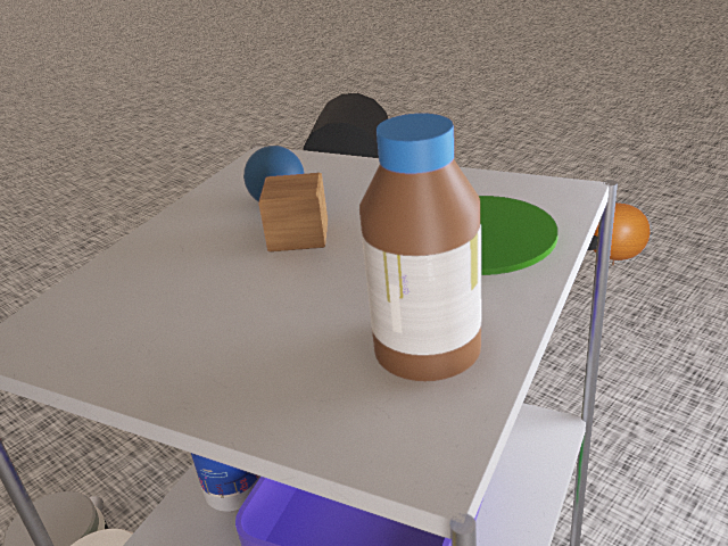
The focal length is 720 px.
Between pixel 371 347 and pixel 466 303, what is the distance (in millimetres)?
60

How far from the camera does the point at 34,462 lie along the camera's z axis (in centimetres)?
89.4

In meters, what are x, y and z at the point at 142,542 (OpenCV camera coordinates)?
(-0.157, 0.191, 0.510)

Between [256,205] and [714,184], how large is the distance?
114.2cm

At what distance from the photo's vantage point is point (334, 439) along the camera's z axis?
0.956ft

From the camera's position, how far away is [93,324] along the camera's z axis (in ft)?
1.243

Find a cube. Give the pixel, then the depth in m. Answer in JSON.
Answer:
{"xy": [294, 212], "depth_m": 0.412}

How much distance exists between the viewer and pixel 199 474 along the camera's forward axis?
51.6cm

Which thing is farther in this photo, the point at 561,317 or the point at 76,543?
the point at 561,317

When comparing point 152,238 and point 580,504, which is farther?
point 580,504

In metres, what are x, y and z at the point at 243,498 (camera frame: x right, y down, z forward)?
(-0.088, 0.165, 0.524)

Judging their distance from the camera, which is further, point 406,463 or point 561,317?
point 561,317

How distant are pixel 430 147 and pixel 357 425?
11.7cm

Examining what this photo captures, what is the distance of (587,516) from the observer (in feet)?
2.463

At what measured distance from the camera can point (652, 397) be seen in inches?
35.06

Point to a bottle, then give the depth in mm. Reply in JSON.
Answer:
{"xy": [422, 251], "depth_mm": 281}

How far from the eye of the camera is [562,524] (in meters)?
0.745

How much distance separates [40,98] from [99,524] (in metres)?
1.938

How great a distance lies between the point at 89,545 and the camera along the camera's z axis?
1.968 feet
